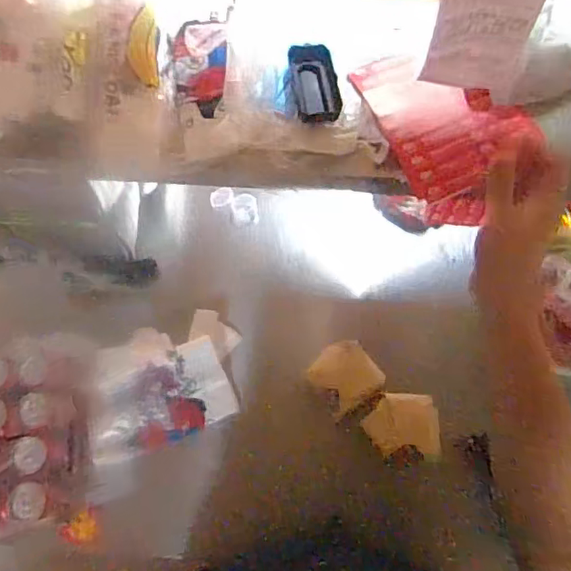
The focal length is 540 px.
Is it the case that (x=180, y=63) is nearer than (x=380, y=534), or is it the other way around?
(x=180, y=63)

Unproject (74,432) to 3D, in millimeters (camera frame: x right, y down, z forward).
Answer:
(-334, 234, 856)

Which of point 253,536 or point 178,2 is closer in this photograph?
point 178,2

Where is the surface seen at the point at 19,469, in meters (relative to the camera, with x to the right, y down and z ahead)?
(-0.392, 0.272, 0.797)

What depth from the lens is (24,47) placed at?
22.65 inches

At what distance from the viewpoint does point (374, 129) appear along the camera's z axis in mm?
615

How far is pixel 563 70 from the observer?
639 mm

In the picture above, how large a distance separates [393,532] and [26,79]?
0.775m

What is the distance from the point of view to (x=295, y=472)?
894 millimetres

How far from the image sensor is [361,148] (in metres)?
0.610

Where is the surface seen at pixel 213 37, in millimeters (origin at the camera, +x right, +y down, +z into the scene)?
(-80, -277, 603)

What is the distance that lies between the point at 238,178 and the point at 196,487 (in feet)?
1.783

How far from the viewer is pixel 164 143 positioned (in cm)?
58.3

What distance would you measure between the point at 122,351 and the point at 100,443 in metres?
0.151

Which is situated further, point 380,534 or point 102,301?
point 102,301

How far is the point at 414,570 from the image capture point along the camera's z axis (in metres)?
0.781

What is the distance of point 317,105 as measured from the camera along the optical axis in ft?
2.078

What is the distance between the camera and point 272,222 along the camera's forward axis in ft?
3.603

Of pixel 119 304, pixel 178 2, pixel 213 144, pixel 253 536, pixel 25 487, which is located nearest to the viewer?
pixel 213 144

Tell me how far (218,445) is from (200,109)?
0.558m

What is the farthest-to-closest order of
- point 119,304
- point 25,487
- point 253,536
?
point 119,304 → point 253,536 → point 25,487

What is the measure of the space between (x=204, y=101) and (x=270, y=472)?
606 mm

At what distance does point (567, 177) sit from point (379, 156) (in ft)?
0.874
